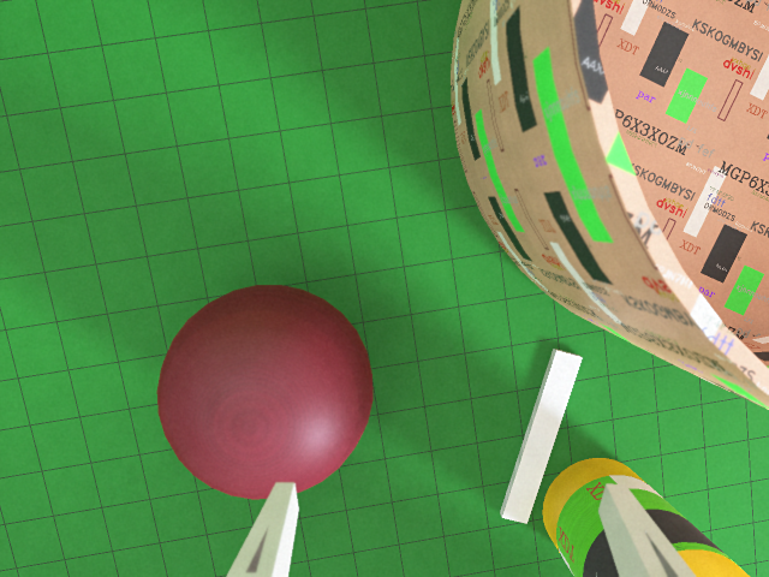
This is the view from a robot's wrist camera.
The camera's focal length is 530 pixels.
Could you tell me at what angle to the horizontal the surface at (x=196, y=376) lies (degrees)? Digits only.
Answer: 37
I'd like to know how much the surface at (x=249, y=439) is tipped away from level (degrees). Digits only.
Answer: 9
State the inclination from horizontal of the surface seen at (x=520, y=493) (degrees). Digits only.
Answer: 0
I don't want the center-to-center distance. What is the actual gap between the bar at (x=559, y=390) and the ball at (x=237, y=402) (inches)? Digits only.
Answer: 3
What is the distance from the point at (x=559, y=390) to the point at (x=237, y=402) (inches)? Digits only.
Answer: 5
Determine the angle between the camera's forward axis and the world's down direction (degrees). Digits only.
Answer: 8
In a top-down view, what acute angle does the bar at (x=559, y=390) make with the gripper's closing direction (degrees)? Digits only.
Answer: 74
